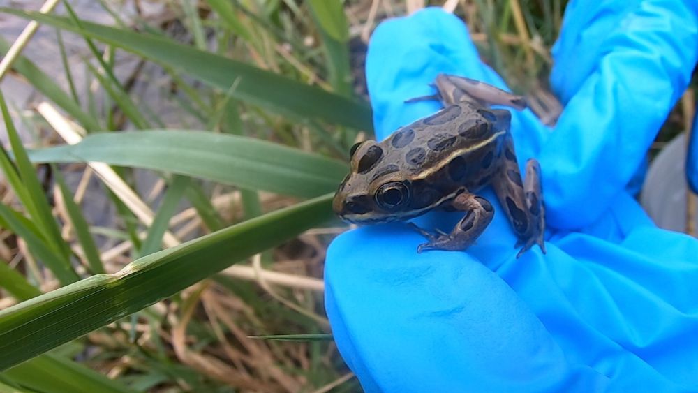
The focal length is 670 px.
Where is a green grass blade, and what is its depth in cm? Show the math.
Position in the image: (209, 160)
Edge pixels: (33, 152), (346, 172)
Apparent size = √((346 − 33)² + (172 − 152)²) = 314 px
Real size ≈ 6.2 cm
Depth = focal length × real size / apparent size = 670 × 6.2 / 314 = 13.2 cm
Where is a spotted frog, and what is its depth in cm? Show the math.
Position in the image: (448, 170)
Edge pixels: (341, 183), (534, 160)
Apparent size = √((534 − 341)² + (183 − 160)²) = 194 px
Real size ≈ 3.8 cm
Depth = focal length × real size / apparent size = 670 × 3.8 / 194 = 13.1 cm
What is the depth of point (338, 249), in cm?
12.2
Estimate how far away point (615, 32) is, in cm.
14.7
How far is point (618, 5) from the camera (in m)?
0.151
